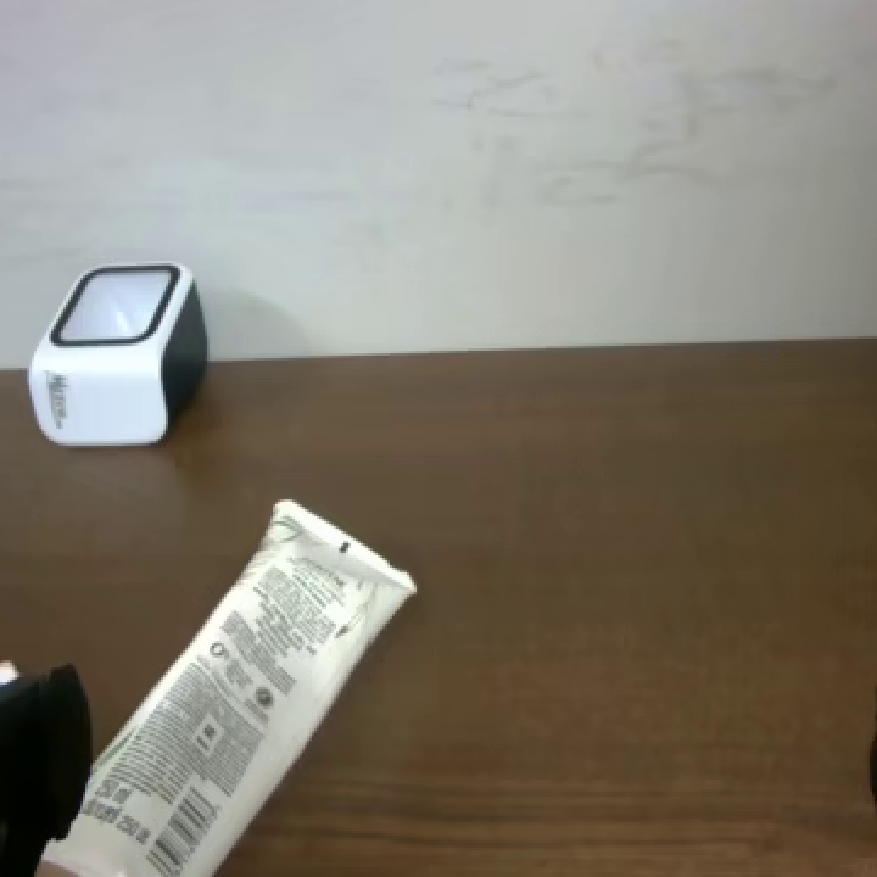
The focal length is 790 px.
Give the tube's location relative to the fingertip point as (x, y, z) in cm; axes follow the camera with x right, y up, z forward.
(-8.6, -7.1, 15.8)
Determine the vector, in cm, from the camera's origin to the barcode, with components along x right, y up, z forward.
(-8.4, -12.1, 23.9)
